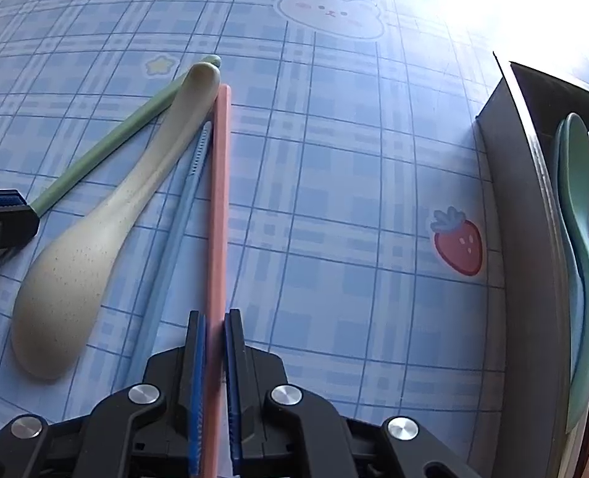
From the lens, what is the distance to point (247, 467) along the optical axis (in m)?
0.07

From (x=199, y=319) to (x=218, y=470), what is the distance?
55 mm

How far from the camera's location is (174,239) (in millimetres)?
136

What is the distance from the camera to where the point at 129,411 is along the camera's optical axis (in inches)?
2.64

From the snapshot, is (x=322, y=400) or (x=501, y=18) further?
(x=501, y=18)

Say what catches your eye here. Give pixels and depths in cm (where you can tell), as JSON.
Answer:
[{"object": "teal spoon", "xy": [575, 183]}, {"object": "dark metal utensil tray", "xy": [517, 208], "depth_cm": 13.9}, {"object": "pink chopstick", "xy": [218, 208], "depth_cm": 14.2}, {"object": "blue chopstick", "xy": [175, 233], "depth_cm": 13.7}]

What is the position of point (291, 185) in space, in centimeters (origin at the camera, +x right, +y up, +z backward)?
(-0.1, 2.1, -15.2)

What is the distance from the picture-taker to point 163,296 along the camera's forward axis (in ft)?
0.42

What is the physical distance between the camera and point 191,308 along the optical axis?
0.13m

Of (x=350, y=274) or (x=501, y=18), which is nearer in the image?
(x=350, y=274)

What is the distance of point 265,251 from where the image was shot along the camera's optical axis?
0.14 meters

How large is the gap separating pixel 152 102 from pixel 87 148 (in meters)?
0.04

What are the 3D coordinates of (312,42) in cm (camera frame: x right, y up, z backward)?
(1.4, 10.4, -18.5)

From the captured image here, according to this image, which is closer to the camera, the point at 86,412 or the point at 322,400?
the point at 322,400

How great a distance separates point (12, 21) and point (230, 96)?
0.20 metres

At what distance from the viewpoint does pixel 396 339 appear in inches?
5.27

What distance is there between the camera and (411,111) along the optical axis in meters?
0.17

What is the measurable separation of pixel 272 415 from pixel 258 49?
17.2 cm
